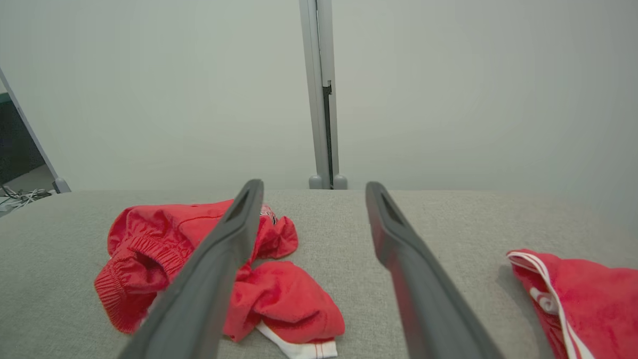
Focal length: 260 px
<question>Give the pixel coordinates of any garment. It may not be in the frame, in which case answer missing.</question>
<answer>(171, 232)</answer>
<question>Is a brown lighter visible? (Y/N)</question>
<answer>N</answer>
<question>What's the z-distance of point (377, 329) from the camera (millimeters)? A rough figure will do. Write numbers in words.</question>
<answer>two hundred twenty millimetres</answer>
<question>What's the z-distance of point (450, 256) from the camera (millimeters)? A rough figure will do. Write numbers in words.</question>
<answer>two hundred ninety millimetres</answer>
